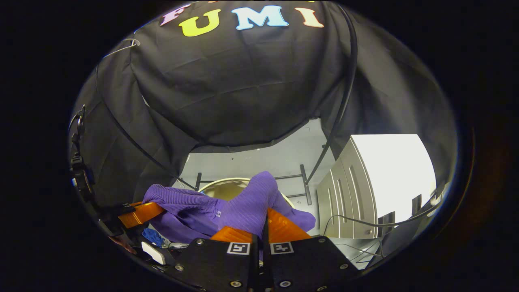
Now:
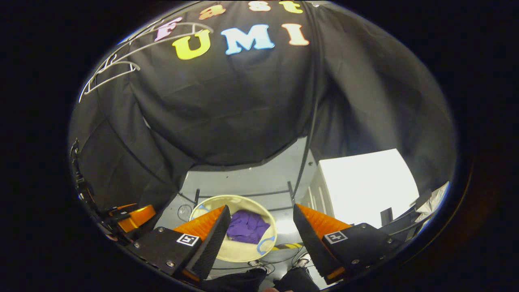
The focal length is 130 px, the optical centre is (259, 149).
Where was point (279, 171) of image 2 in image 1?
[290, 153]
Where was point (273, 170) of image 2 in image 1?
[284, 152]
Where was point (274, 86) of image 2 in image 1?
[288, 61]
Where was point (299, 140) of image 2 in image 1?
[311, 122]
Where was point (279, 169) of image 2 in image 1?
[290, 151]
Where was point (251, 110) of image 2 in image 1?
[262, 84]
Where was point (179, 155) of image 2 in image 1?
[180, 136]
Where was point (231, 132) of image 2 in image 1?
[239, 108]
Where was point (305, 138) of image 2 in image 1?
[317, 119]
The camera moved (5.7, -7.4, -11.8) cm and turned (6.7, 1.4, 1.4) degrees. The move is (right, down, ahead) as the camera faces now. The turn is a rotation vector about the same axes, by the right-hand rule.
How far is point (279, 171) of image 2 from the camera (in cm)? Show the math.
Match in image 1: (290, 153)
Lens distortion: small
Without the rotation = (290, 153) rotated by (-6.7, -1.4, -1.4) degrees = (287, 168)
Disparity in x = 287 - 279 = 8 px, too small to triangulate
Depth by eye ≈ 116.4 cm
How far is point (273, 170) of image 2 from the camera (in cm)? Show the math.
Match in image 1: (284, 152)
Lens distortion: small
Without the rotation = (284, 152) rotated by (-6.7, -1.4, -1.4) degrees = (281, 167)
Disparity in x = 281 - 273 = 8 px, too small to triangulate
Depth by eye ≈ 118.0 cm
